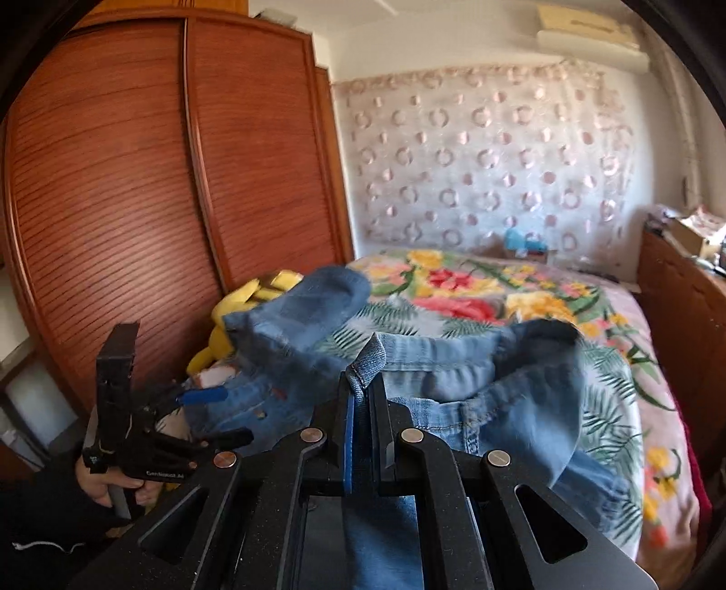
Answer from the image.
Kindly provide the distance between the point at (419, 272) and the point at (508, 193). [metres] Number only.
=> 1.08
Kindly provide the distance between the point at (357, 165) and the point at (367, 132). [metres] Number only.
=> 0.29
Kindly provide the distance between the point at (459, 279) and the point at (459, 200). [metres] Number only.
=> 1.00
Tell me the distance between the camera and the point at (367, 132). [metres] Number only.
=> 1.91
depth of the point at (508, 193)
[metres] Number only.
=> 1.64
